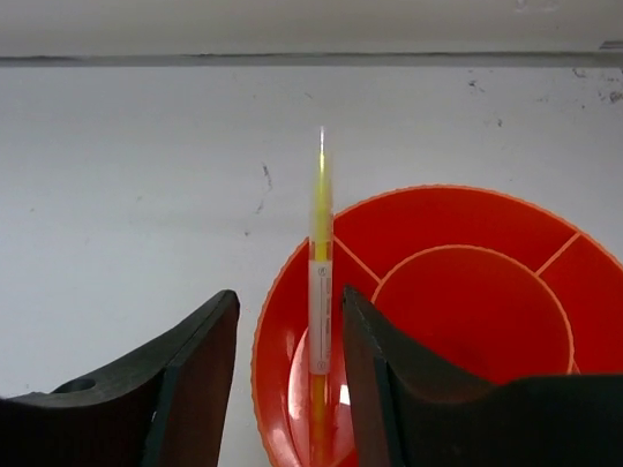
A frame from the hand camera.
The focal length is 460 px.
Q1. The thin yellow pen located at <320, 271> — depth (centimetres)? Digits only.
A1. 18.7

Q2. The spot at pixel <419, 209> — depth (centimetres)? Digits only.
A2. 19.6

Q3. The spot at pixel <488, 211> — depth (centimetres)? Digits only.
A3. 18.9

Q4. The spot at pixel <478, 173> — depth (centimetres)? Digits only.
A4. 31.7

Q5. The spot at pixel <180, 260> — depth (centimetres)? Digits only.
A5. 30.6

